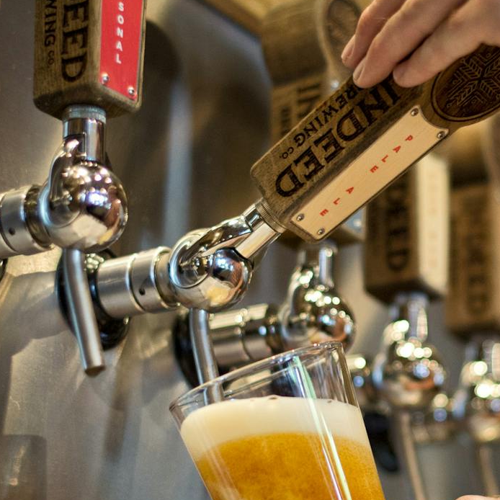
- From this vantage point, how far off is the beer tap lever at <76, 63>?
- About 32.8 inches.
- From this vantage point, how far off is the beer foam head at <270, 421>?
- About 31.7 inches.
- From this vantage point, how far off is pixel <163, 143>?
- About 42.0 inches.
